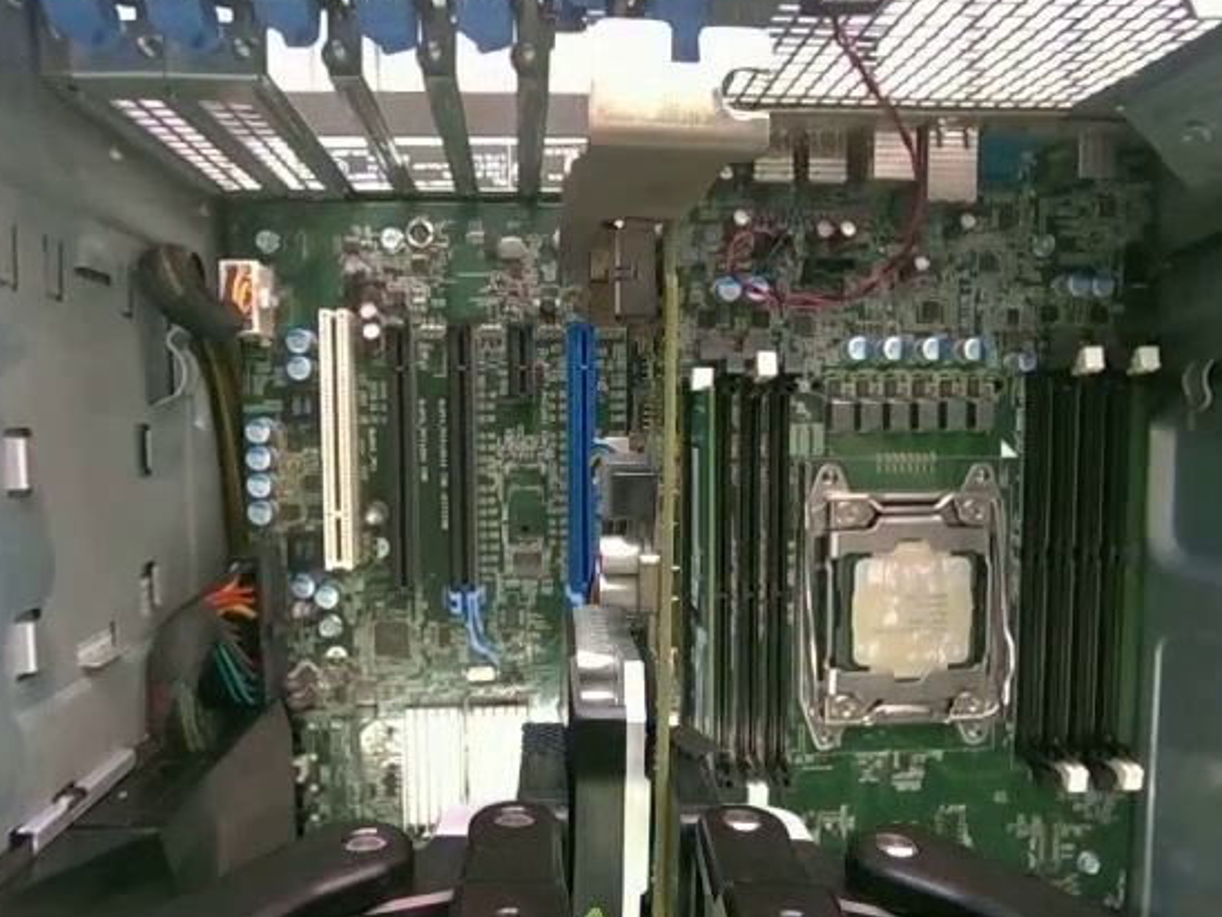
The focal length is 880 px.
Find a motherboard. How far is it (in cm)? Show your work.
Pixel: (908, 449)
Opposite edges: (257, 528), (1133, 528)
Size in the image = 1133 - 257 = 876 px
True size: about 31.0 cm
Depth = focal length * true size / size in the image = 880 * 31.0 / 876 = 31.1 cm
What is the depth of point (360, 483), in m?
0.300
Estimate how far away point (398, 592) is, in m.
0.302
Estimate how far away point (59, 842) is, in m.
0.183
